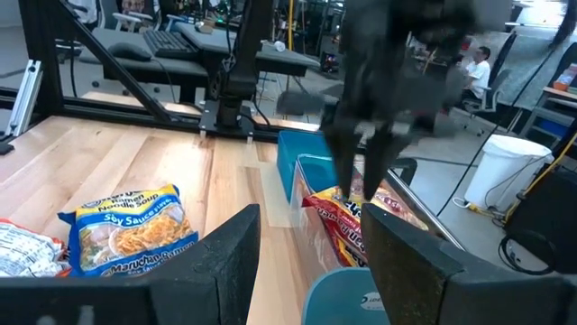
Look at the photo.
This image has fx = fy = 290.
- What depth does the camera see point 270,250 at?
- About 40.1cm.
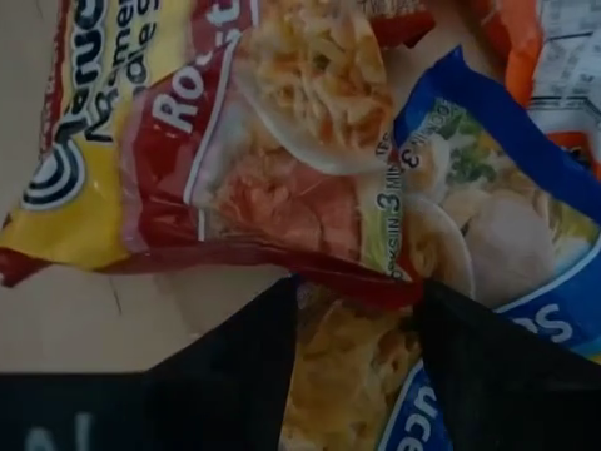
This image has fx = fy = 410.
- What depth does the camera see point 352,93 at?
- About 8.3cm.
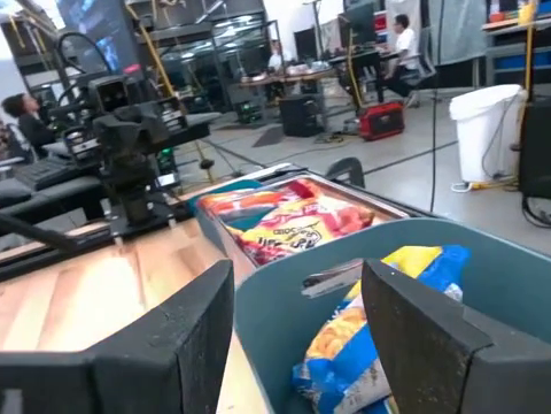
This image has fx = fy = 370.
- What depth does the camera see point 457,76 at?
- About 456.9cm.
